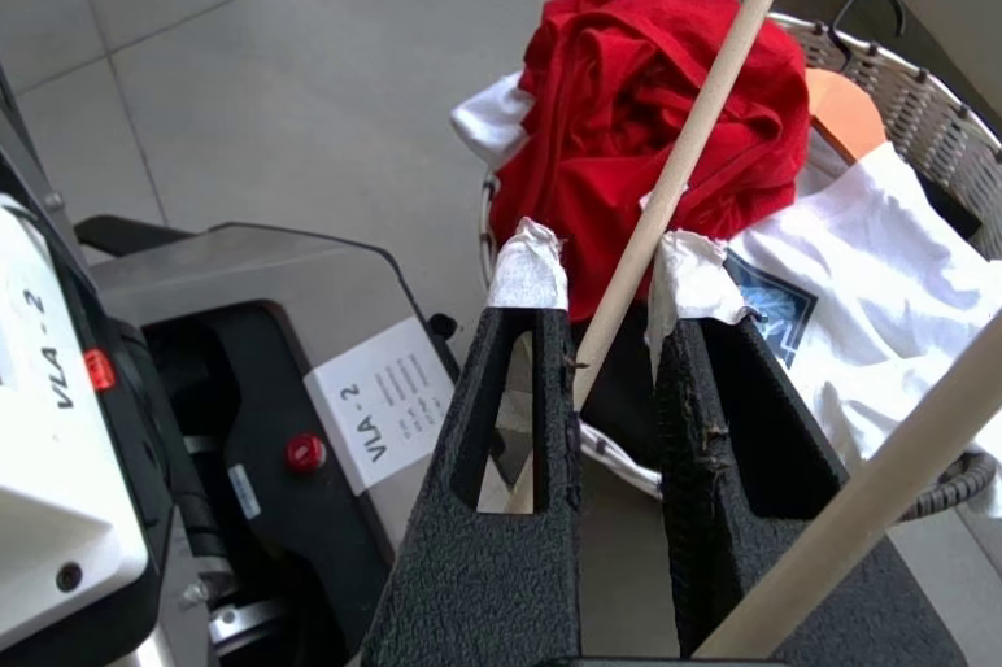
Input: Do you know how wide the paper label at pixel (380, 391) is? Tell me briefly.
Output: Maybe 9.7 cm.
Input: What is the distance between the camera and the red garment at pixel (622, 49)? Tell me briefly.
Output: I'd estimate 49.7 cm.
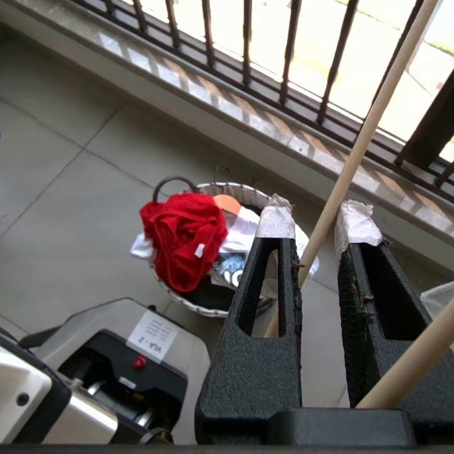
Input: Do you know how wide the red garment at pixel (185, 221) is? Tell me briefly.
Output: Maybe 17.0 cm.
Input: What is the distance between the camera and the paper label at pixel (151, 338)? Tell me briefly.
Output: I'd estimate 101.9 cm.
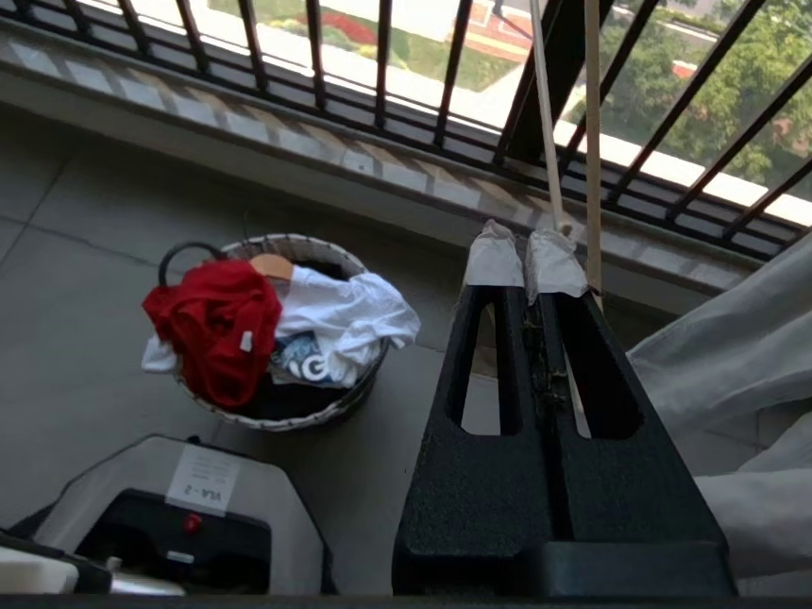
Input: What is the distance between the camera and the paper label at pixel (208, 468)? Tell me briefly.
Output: I'd estimate 104.3 cm.
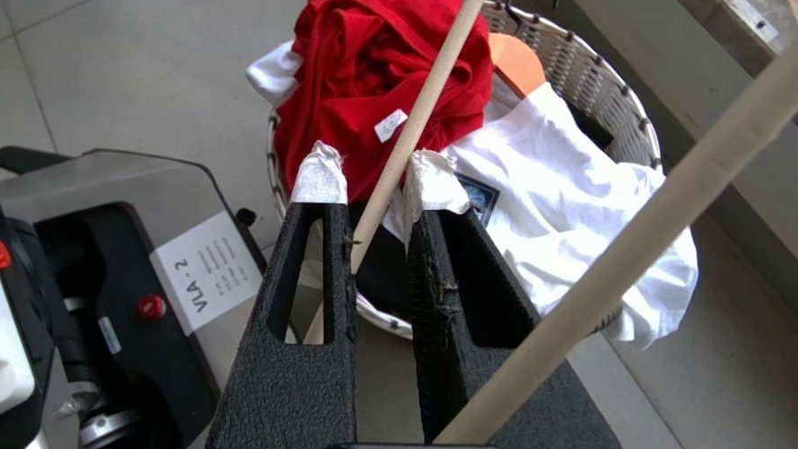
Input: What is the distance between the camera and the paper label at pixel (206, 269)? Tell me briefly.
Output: I'd estimate 61.4 cm.
